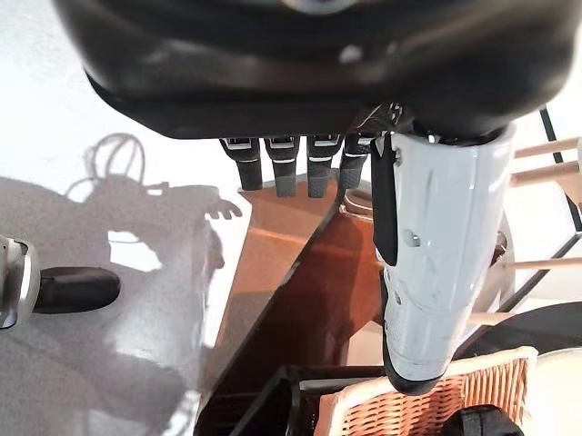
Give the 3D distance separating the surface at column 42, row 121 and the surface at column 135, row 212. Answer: 16.1 cm.
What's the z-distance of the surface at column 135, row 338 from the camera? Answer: 41.1 cm.
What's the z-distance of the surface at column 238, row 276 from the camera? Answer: 48.0 cm.
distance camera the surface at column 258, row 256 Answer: 49.6 cm.
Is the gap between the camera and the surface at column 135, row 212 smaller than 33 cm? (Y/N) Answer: N.
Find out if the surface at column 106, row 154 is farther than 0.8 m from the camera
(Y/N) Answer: N.
